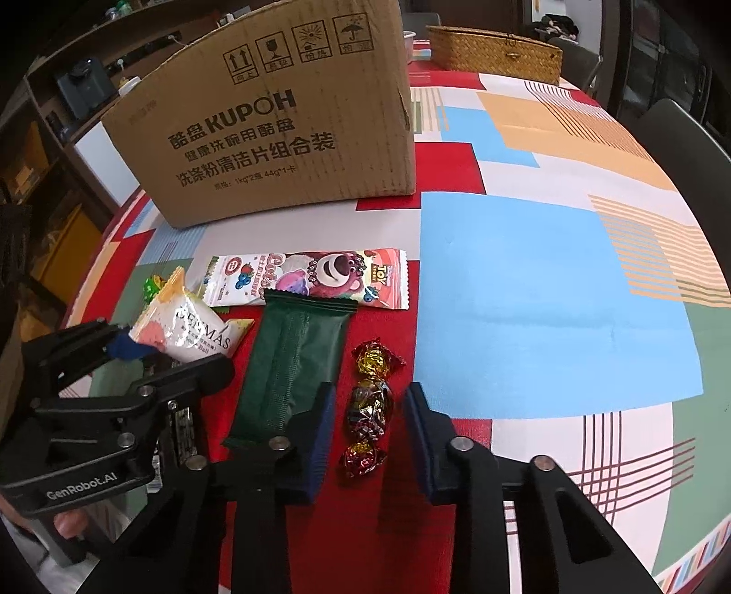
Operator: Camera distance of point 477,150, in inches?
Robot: About 8.4 in
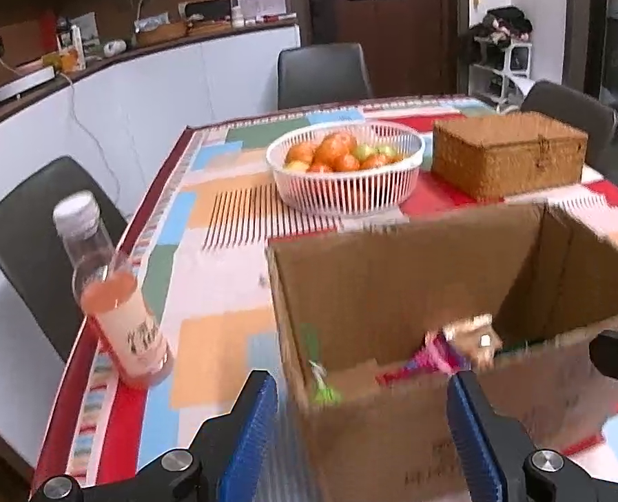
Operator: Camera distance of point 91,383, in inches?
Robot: About 15.8 in
